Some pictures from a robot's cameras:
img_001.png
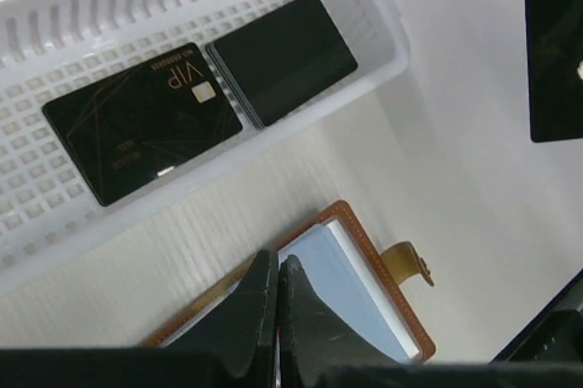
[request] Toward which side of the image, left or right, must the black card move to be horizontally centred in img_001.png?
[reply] right
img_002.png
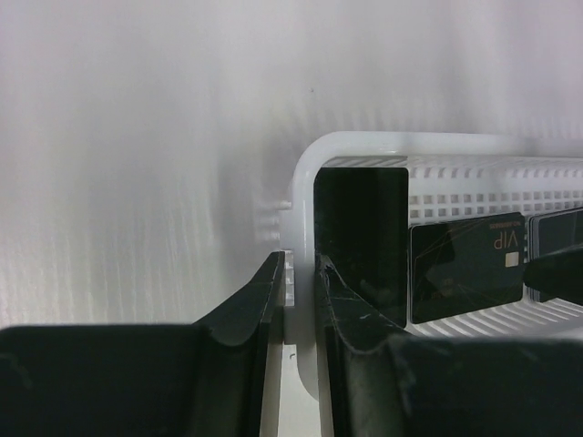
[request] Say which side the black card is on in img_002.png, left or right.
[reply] right
